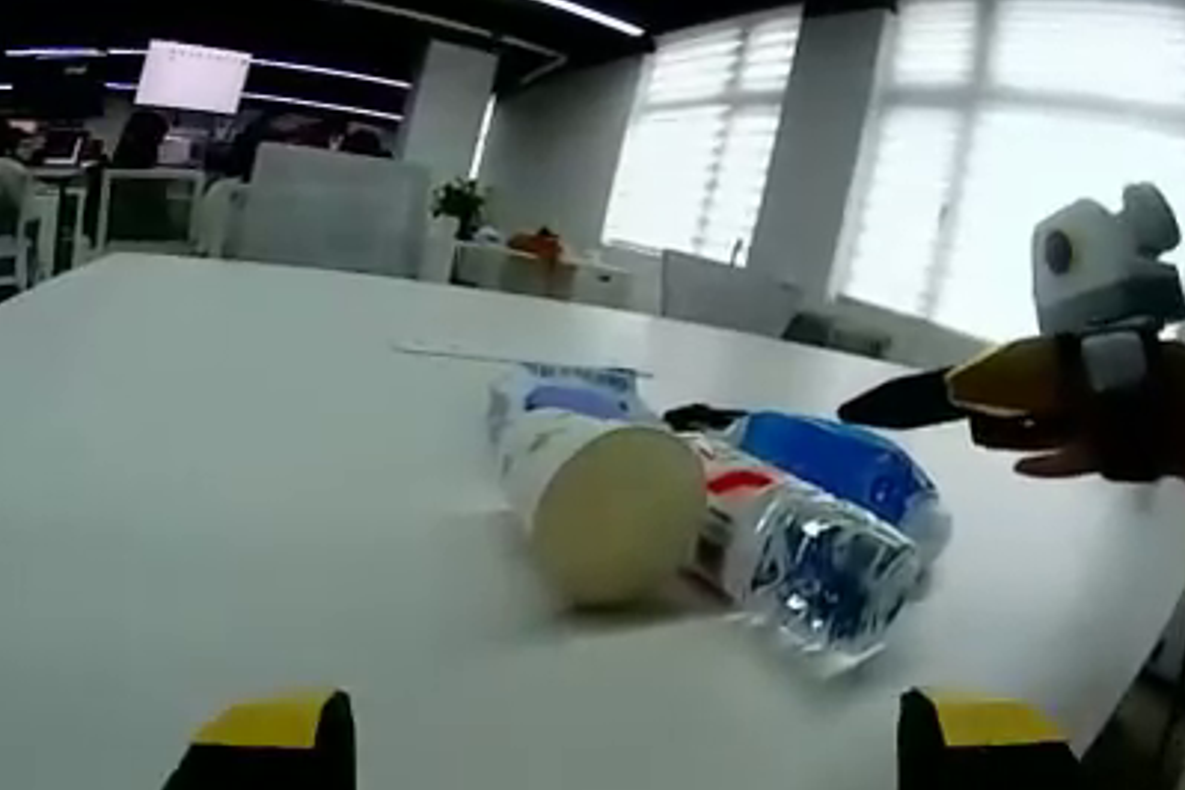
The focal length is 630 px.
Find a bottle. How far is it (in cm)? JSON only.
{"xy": [794, 556], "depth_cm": 24.2}
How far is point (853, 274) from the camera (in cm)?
288.4
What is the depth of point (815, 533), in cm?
24.3
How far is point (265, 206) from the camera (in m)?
1.189
